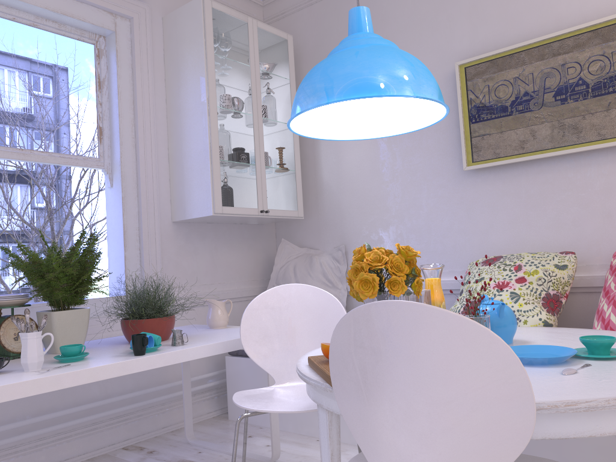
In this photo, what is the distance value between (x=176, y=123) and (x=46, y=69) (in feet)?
2.48

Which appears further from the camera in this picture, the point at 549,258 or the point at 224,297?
the point at 224,297

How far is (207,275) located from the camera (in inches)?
138

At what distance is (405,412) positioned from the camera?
39.2 inches

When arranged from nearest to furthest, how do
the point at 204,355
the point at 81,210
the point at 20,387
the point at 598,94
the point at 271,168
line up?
the point at 20,387
the point at 204,355
the point at 598,94
the point at 271,168
the point at 81,210

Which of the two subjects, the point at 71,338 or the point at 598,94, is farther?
the point at 598,94

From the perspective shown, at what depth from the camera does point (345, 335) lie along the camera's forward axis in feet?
3.64

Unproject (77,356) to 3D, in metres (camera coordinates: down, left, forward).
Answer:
(0.45, 0.83, 1.93)

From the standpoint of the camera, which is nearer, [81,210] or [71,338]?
[71,338]

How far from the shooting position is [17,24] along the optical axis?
2847 mm

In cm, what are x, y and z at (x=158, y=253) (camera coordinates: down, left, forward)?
(14, 90, 321)

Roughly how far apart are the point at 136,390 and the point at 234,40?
7.15ft

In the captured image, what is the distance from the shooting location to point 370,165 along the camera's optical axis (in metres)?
3.51

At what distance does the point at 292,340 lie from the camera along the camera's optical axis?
219 cm

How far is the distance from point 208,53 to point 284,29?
1.07 meters

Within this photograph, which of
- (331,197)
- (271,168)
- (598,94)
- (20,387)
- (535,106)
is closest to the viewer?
(20,387)

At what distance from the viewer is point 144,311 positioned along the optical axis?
234 centimetres

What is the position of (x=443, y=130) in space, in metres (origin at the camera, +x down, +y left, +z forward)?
(-0.60, -0.81, 3.19)

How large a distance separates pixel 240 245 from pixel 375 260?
7.49ft

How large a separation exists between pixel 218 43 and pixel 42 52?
98 cm

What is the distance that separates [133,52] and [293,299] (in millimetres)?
1971

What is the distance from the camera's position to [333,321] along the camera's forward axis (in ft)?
7.15

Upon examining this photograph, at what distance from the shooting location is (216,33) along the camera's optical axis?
127 inches
